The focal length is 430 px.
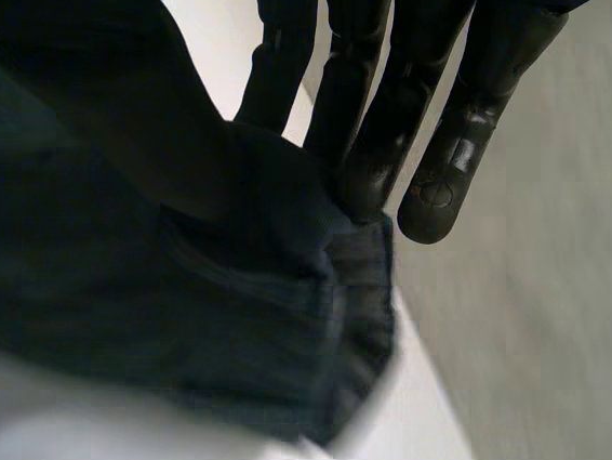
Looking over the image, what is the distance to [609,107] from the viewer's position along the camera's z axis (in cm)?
54.8

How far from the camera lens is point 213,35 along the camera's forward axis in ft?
1.860

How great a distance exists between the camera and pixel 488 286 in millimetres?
628

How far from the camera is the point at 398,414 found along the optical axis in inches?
21.57

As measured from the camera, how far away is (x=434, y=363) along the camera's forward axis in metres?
0.665

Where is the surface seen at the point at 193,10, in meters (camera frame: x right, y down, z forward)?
(-0.149, -0.290, 0.555)

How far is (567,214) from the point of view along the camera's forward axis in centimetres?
57.6

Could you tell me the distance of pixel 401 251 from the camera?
27.09 inches

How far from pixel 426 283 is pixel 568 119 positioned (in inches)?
11.70

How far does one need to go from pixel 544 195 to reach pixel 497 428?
0.346m

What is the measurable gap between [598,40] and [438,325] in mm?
440

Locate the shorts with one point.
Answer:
[116, 288]

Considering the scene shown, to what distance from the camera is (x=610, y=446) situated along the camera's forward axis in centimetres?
56.9

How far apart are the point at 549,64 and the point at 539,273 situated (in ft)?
0.929

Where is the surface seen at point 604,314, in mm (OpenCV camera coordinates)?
(392, 111, 563)
